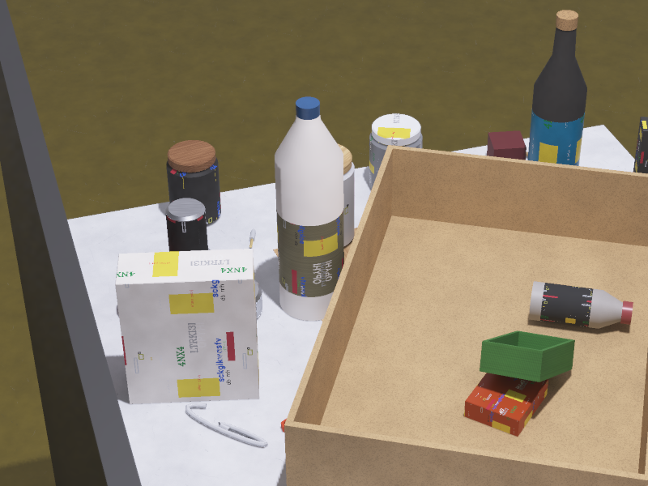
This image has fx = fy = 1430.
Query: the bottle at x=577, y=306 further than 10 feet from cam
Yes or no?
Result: No
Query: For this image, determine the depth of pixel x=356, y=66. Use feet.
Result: ~13.1 feet
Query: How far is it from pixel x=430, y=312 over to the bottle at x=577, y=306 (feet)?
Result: ~0.6 feet
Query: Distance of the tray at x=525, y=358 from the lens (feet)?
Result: ~5.6 feet
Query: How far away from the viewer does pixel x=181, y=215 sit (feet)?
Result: ~6.2 feet
